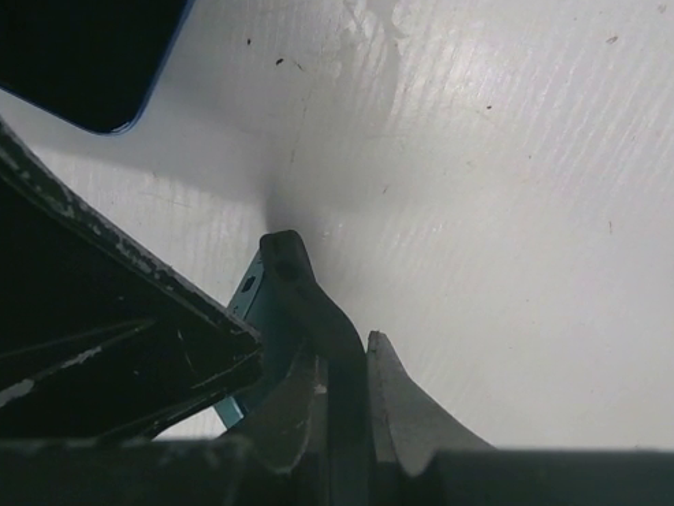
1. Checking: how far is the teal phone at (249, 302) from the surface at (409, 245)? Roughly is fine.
About 0.06 m.
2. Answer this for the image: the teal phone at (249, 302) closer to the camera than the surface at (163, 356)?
No.
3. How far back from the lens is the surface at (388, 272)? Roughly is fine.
About 0.20 m.
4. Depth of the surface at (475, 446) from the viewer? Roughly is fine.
About 0.07 m.
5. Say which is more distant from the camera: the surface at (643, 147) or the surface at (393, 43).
The surface at (643, 147).
